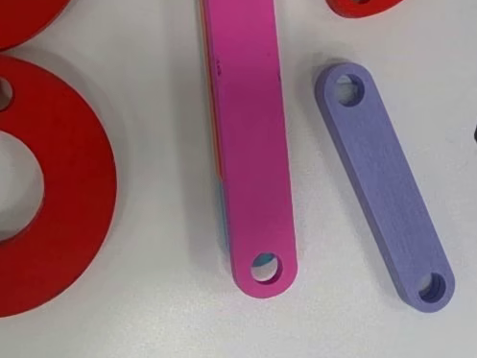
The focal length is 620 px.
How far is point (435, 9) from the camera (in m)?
0.204
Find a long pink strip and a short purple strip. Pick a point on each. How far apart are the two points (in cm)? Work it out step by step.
Long pink strip: at (243, 65), depth ≈ 18.2 cm
Short purple strip: at (383, 185), depth ≈ 19.5 cm
Offset in the image plane ≈ 5.8 cm
Depth offset = 19.5 − 18.2 = 1.3 cm
Straight-line distance = √(offset in the image plane² + depth offset²) = √(5.8² + 1.3²) = 5.9 cm
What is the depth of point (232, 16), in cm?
18.0
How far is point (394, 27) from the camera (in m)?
0.201
